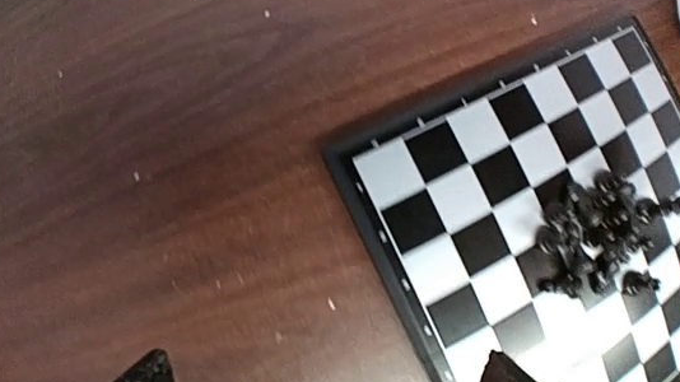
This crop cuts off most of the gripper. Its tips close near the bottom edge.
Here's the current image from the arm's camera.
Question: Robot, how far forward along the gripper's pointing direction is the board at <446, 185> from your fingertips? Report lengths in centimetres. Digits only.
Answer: 15.9

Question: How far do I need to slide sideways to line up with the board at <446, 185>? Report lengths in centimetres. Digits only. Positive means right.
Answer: 7.1

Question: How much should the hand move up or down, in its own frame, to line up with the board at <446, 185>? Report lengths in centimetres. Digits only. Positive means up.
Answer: -3.2

